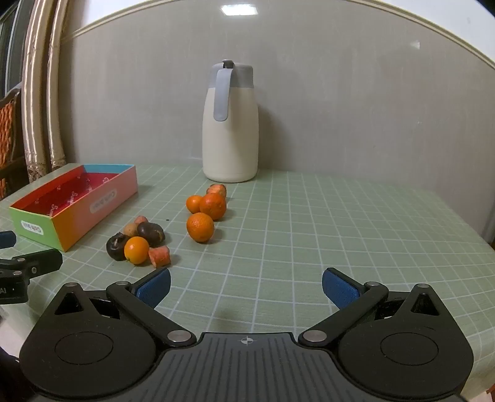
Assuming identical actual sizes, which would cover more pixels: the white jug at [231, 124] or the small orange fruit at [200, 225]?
the small orange fruit
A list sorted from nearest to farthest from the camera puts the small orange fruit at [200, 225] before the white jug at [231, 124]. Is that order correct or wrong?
correct
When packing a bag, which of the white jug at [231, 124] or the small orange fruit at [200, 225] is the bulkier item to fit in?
the white jug
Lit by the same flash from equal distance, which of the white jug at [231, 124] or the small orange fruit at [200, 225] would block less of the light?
the small orange fruit
